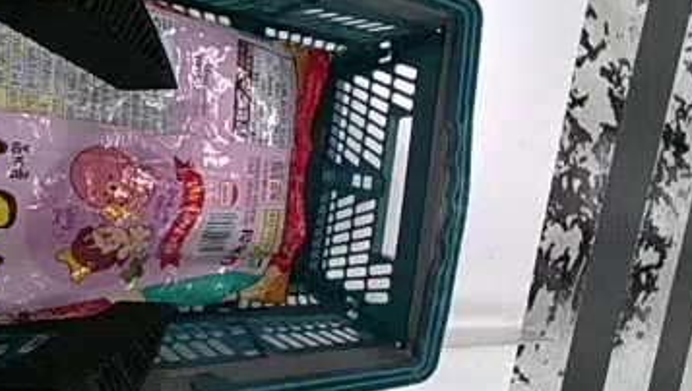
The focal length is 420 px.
<question>Work out how far the spot at pixel (x=683, y=322) is from the crate seen at (x=462, y=148). (Use "n/a" if it's out of view.)</question>
<answer>~2.83 m.</answer>
<question>Please compute the straight-line distance between the lilac snack bag seen at (x=233, y=101) and the spot at pixel (x=603, y=190). (Use "n/a" if it's out of view.)</question>
<answer>~1.99 m.</answer>
<question>What depth does the camera see the spot at pixel (x=636, y=308) at?</question>
<answer>~2.09 m.</answer>
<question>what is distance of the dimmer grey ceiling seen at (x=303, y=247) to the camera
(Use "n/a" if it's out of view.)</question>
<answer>n/a</answer>
